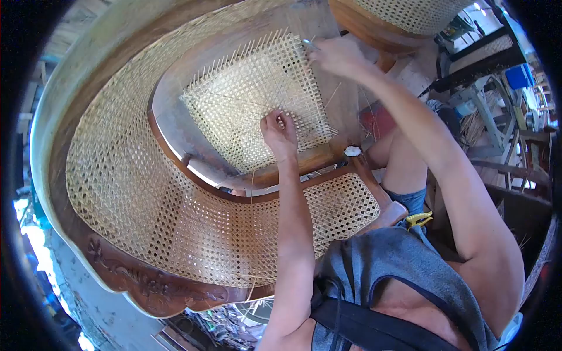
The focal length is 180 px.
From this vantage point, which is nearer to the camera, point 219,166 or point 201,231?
point 201,231

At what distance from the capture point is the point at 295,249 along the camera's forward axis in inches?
13.09

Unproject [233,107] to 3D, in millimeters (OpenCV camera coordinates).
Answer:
(-139, -173, 415)

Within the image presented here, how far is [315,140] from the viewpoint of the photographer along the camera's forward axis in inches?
21.23

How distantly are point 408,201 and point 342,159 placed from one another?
10.81 inches

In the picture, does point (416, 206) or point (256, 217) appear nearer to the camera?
point (416, 206)

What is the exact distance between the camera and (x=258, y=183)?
0.634 metres

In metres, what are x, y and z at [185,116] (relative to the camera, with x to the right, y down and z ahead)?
(-0.272, -0.158, 0.401)

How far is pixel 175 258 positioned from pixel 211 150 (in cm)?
32.3

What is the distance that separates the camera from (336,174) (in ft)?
1.848

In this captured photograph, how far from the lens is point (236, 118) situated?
441mm

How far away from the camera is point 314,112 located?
46.8cm

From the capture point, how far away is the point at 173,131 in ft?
1.405

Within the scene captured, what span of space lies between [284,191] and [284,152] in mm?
91

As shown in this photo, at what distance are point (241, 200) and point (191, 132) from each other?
0.269 metres

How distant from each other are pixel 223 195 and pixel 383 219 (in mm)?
479

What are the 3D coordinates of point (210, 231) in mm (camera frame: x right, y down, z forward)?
(-209, 147, 435)

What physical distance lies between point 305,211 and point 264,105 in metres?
0.278

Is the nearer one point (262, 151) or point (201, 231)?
point (201, 231)

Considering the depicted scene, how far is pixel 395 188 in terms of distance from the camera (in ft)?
1.511

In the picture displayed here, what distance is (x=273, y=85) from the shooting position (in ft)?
1.292
